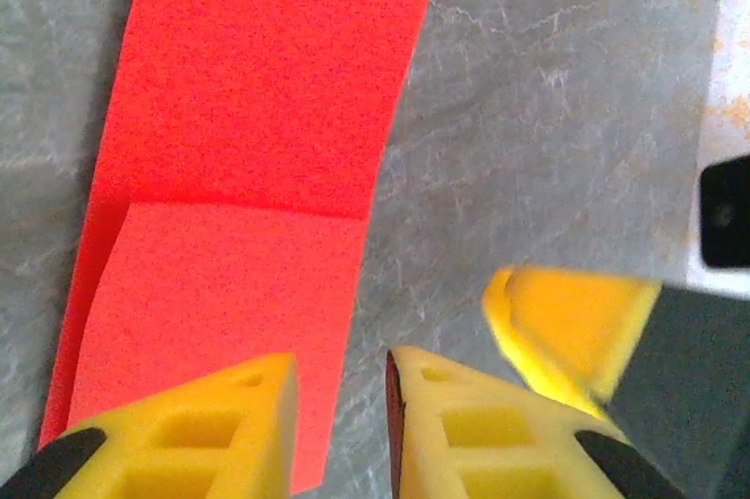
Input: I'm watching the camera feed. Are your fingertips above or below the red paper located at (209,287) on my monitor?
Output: In the 2D image, the fingertips are below the red paper located at (209,287).
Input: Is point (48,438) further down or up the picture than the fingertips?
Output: Point (48,438) is further down in the picture.
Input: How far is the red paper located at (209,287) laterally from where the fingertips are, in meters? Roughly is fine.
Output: To line the gripper up with the red paper located at (209,287), it needs to move 0.04 meters to the left.
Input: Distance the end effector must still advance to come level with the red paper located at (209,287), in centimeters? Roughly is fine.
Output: The approach-axis offset between the TCP and the red paper located at (209,287) is 5 centimeters.
